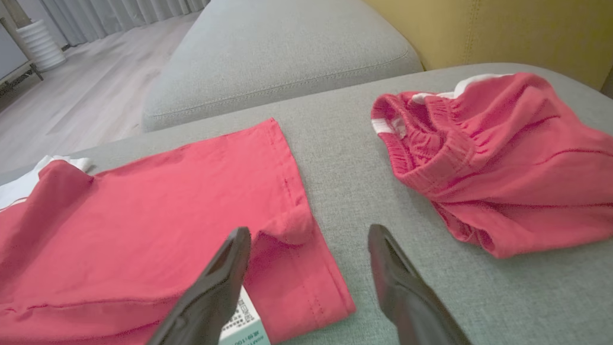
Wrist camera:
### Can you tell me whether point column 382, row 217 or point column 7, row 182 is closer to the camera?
point column 382, row 217

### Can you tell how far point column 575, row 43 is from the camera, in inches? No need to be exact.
18 in

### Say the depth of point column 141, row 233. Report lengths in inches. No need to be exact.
9 in

